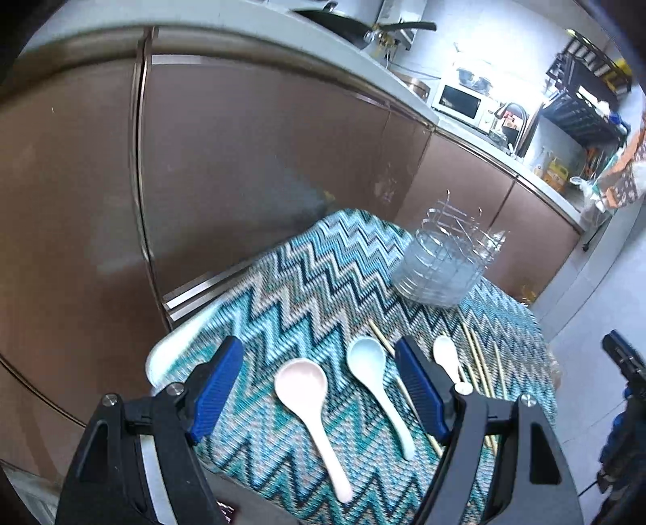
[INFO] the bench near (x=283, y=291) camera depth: 12.7 inches
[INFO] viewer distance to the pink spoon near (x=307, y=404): 8.2 inches
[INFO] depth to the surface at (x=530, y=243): 33.7 inches
